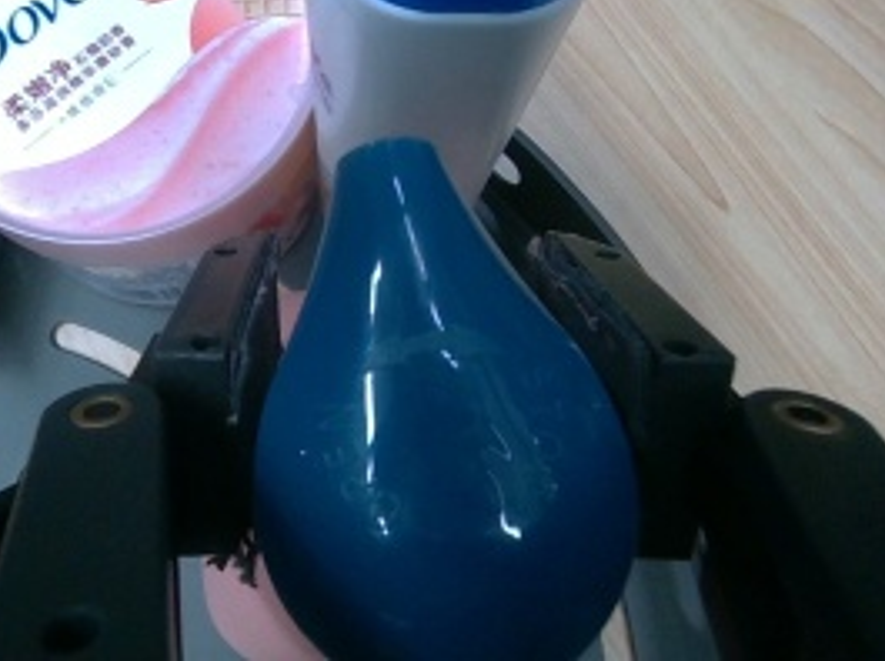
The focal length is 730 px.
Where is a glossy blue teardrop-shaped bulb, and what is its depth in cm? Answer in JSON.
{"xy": [449, 485], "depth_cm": 6.7}
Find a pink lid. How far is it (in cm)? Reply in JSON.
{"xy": [98, 41], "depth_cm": 15.8}
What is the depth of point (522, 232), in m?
0.22
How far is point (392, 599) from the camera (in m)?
0.07
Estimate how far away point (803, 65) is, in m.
0.24
